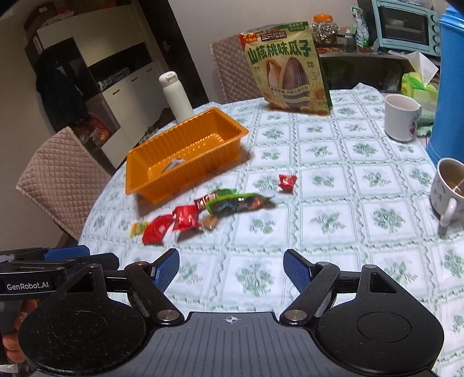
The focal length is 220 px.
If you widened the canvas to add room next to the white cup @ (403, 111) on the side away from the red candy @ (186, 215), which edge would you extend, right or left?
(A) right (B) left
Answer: A
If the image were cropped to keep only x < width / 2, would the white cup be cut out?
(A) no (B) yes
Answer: B
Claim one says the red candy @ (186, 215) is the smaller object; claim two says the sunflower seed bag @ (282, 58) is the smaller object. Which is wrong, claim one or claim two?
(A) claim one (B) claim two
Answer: B
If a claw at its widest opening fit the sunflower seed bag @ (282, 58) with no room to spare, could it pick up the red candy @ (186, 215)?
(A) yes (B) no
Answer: A
